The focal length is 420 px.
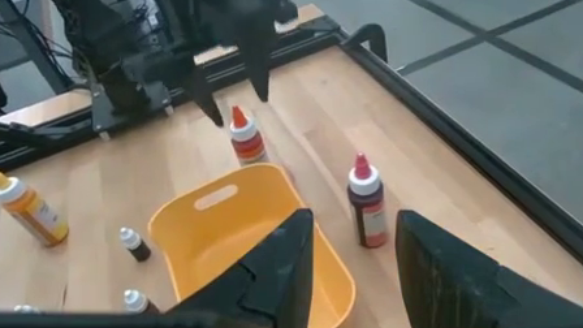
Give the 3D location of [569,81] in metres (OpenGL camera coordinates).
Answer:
(1.227, 0.365, -1.787)

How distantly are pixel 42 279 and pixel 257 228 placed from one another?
25.9cm

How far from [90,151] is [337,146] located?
389 mm

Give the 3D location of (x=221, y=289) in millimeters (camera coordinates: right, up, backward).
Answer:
(-11, -20, -68)

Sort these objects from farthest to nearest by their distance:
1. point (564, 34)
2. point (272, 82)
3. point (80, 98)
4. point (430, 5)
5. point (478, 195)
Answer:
point (430, 5), point (564, 34), point (80, 98), point (272, 82), point (478, 195)

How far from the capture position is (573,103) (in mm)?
1678

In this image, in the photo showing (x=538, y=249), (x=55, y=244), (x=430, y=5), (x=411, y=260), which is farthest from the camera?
(x=430, y=5)

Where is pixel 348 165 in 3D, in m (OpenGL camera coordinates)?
(0.073, -0.002, -0.537)

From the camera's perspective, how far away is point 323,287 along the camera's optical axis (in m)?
0.420

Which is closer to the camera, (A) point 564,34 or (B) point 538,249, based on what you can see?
(B) point 538,249

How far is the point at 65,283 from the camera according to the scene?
0.495 metres

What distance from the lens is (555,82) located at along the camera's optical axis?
179.9cm

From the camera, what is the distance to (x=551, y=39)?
2.039 meters

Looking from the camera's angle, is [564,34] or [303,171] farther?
[564,34]

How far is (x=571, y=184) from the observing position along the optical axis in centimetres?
140.7

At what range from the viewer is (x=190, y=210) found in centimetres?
45.5

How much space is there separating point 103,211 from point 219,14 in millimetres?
323

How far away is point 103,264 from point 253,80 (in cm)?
27.6

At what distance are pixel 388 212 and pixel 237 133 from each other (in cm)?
19.1

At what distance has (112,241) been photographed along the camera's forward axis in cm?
52.7

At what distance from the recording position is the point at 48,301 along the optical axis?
0.482 m

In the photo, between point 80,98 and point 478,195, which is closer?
point 478,195

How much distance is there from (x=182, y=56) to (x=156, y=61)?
0.024 metres
